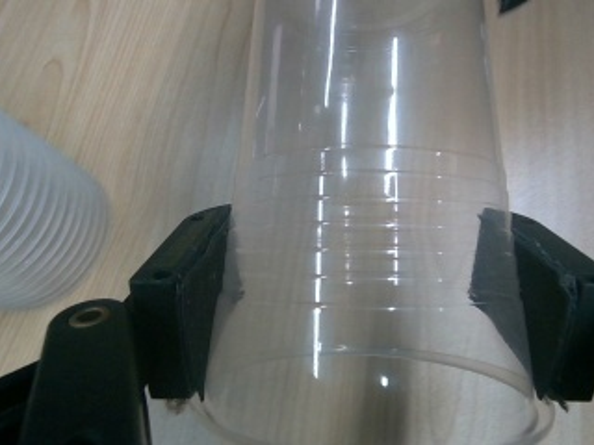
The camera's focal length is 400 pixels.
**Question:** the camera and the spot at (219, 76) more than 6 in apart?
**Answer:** yes

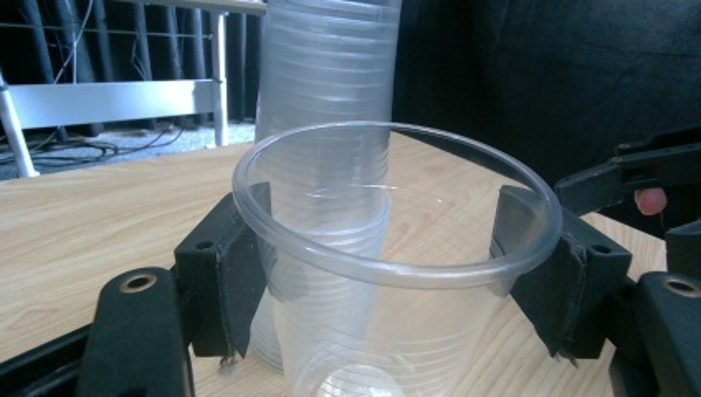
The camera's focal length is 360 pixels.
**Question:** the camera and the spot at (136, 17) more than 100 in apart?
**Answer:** no

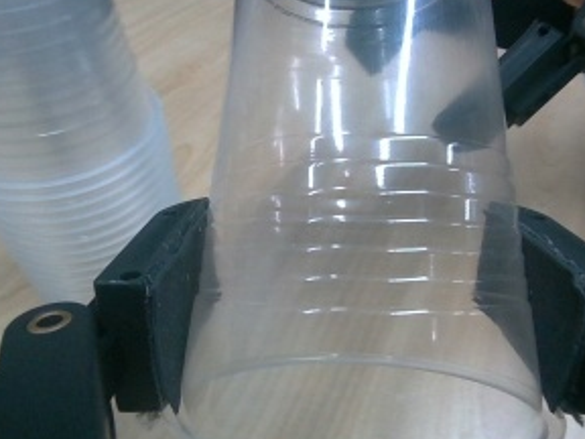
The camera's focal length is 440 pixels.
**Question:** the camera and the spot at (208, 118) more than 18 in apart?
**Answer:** no

